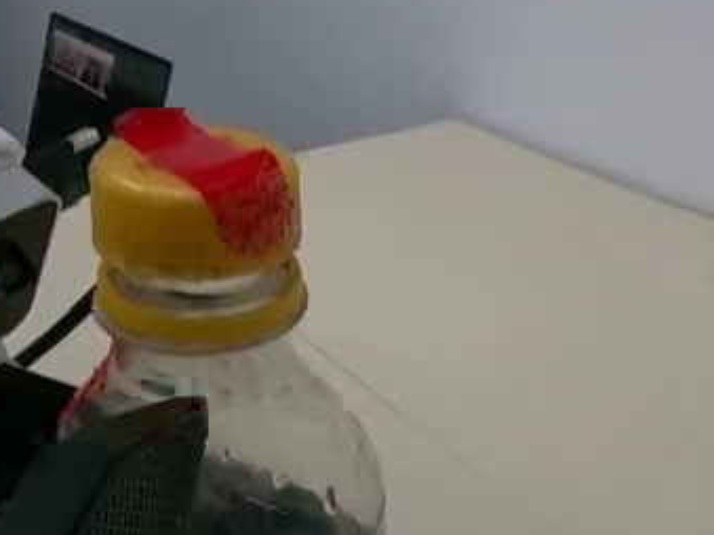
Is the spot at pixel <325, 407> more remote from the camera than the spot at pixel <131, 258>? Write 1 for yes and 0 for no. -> 1
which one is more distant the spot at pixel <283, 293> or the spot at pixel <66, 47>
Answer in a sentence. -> My answer is the spot at pixel <66, 47>.
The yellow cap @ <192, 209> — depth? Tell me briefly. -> Roughly 11 centimetres.
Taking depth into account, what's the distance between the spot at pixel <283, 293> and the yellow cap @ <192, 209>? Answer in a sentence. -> My estimate is 2 centimetres.
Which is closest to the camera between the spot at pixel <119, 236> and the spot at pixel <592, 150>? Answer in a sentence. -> The spot at pixel <119, 236> is closer to the camera.
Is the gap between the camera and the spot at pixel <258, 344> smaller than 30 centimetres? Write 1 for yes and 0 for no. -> 1
